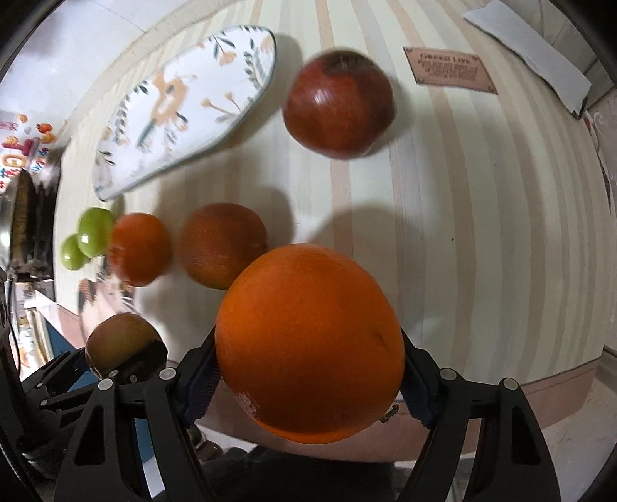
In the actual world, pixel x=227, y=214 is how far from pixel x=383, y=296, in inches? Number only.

3.6

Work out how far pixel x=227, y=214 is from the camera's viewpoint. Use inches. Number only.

4.9

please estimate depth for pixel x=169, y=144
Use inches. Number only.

7.3

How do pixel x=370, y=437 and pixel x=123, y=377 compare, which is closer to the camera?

pixel x=123, y=377

